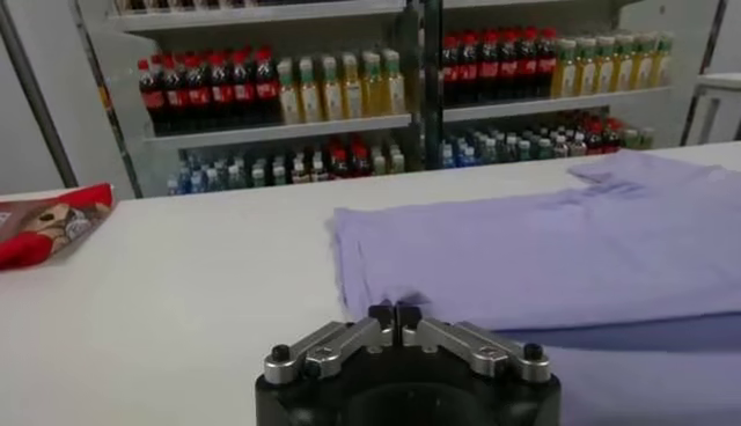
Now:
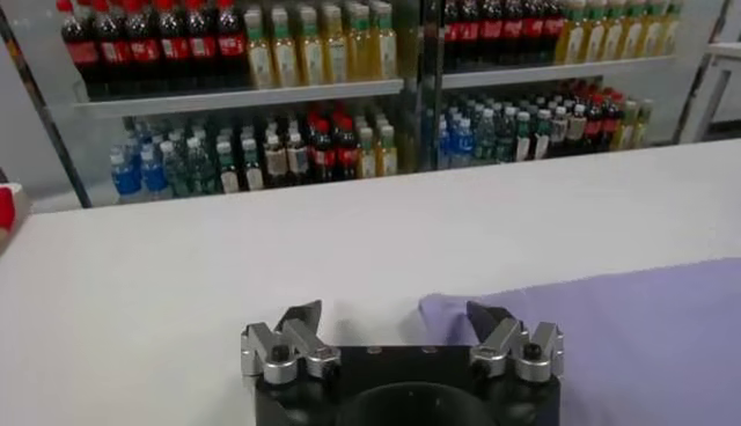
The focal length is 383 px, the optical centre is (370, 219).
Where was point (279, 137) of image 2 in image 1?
[304, 164]
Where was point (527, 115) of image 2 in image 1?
[528, 143]
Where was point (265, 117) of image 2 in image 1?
[294, 149]
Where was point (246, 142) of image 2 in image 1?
[276, 169]
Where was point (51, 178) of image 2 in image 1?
hidden
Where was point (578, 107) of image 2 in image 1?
[578, 135]
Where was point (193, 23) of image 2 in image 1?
[237, 74]
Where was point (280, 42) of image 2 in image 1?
[306, 86]
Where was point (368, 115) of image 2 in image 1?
[385, 147]
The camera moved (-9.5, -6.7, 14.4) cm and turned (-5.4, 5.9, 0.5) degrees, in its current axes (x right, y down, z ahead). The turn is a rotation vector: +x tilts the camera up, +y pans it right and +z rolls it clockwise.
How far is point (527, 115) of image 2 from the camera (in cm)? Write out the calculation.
In image 1: (528, 143)
Lens distortion: small
Corrected for the turn = (528, 143) rotated by (5.4, -5.9, -0.5) degrees = (486, 107)
Parallax in x = 486 - 527 = -41 px
Pixels from centre = 486 - 370 = 116 px
Depth = (focal length · move right - pixels from centre · move ahead) / parallax = (383 · (-9.5) - 116 · 14.4) / (-41) = (-3638.5 - 1670.4) / (-41) = -5308.9 / (-41) = 129.5 cm
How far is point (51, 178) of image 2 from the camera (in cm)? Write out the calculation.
In image 1: hidden, so can't triangulate
Depth by eye ≈ 160.8 cm
